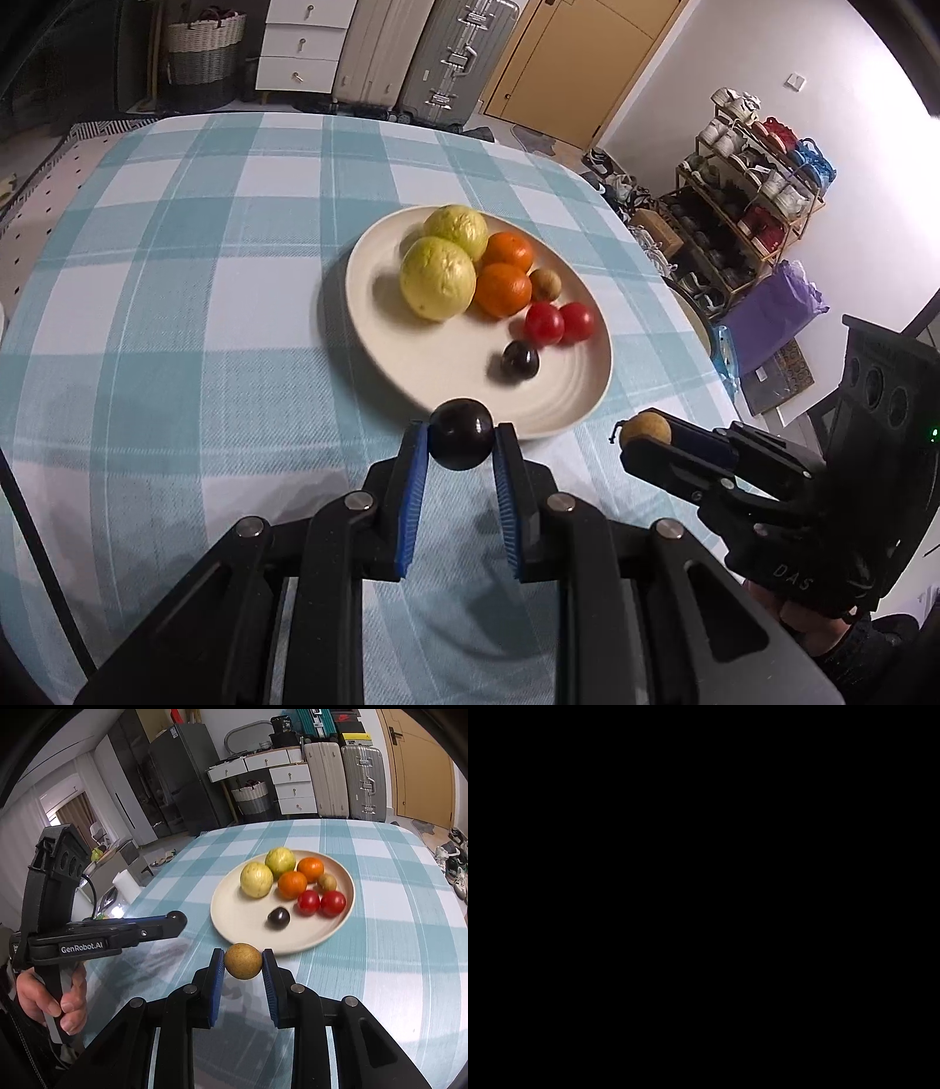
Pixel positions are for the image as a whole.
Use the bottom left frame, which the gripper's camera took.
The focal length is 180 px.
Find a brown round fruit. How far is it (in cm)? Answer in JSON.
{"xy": [242, 959], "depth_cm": 11.0}
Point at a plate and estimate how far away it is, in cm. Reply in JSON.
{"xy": [234, 908], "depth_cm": 26.2}
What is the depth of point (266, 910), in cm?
24.2
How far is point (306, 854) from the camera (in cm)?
26.9
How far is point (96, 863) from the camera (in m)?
0.90
